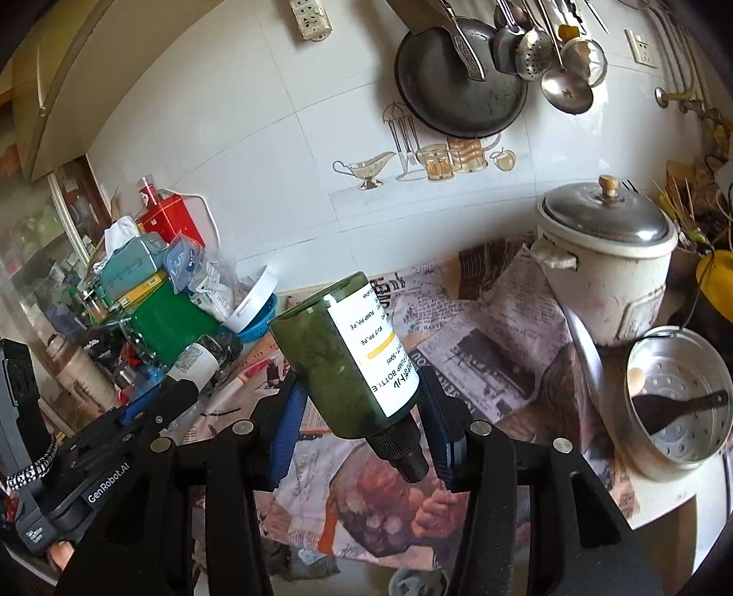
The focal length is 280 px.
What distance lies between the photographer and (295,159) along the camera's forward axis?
53.4cm

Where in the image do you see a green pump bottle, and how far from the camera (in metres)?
(338, 362), 0.091 metres

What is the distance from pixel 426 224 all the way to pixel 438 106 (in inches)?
9.86

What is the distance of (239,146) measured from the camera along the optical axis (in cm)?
52.7

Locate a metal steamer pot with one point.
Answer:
(695, 369)

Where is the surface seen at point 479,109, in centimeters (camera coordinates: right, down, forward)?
(18.7, -30.8, 36.4)

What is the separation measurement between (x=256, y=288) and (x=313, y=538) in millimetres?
501

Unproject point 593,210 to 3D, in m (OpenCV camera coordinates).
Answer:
(0.298, -0.115, 0.271)

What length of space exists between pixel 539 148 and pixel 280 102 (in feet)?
1.705

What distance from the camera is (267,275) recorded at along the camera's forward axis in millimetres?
631

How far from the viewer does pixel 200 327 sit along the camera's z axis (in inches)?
25.18

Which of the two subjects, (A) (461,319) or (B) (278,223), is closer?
(A) (461,319)

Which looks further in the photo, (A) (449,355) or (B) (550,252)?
(A) (449,355)

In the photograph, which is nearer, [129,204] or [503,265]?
[503,265]

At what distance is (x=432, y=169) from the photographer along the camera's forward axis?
1.642 ft

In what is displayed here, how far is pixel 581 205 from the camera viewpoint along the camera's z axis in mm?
290

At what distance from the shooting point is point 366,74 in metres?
0.406

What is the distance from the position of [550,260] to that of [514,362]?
6.88 inches

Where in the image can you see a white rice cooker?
(605, 261)

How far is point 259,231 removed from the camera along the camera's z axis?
65.5cm
